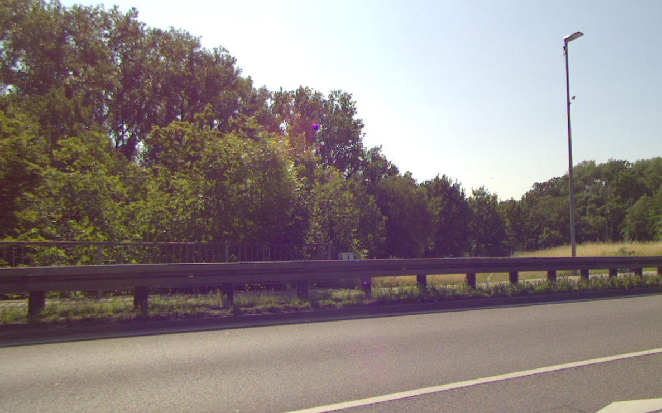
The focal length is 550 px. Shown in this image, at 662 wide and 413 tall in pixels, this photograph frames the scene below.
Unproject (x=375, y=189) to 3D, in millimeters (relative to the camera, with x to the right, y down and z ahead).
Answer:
(6307, -2287, 77764)

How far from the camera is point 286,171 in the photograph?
12787 millimetres

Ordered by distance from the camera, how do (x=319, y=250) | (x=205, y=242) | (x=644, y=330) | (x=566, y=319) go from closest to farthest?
1. (x=644, y=330)
2. (x=566, y=319)
3. (x=205, y=242)
4. (x=319, y=250)

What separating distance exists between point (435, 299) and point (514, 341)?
9.35 feet

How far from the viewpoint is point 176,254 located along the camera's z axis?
40.8ft

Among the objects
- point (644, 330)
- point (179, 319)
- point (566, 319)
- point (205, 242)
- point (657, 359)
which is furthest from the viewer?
point (205, 242)

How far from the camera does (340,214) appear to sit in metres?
14.1

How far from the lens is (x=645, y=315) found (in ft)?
31.8

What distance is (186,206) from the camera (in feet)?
40.8

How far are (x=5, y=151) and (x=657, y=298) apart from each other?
19997 millimetres

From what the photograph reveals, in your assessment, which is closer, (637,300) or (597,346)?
(597,346)

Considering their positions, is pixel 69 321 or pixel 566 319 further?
pixel 566 319

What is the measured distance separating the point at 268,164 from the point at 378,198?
65659 mm

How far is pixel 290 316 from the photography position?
8.47 metres

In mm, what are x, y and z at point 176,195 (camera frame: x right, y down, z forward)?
(-3771, -248, 13584)

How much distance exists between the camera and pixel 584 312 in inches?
394

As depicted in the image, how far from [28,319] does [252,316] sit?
290 centimetres

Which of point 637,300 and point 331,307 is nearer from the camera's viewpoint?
point 331,307

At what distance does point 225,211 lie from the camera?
12.2 meters

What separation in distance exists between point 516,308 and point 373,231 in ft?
183

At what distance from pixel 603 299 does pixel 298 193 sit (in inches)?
278

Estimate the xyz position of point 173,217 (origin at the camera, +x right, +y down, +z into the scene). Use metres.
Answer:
(-3.50, 0.23, 12.36)

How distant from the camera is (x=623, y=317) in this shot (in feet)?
31.1
